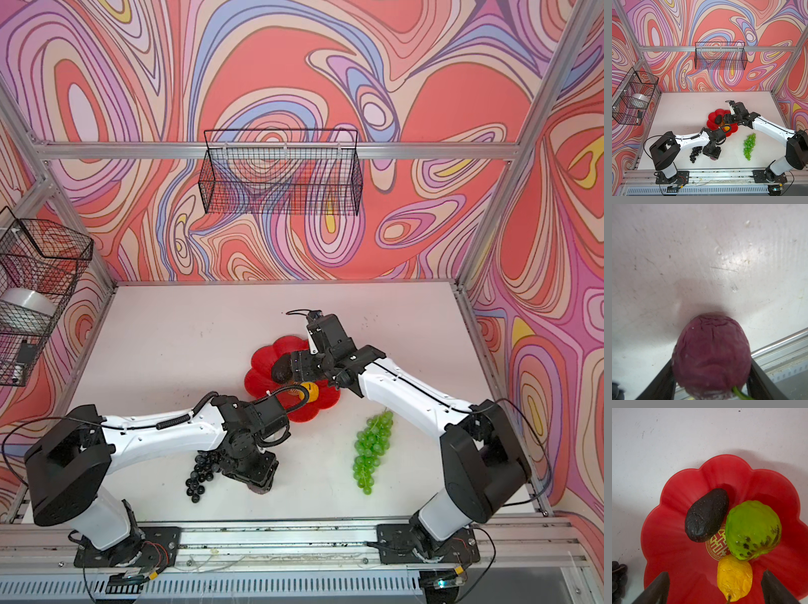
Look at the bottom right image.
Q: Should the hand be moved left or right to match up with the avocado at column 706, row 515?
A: Left
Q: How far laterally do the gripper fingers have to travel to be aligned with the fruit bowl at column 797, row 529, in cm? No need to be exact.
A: Right 11 centimeters
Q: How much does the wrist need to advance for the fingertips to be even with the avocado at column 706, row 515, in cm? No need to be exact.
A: 10 centimeters
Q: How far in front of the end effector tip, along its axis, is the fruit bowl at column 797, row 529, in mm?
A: 70 millimeters
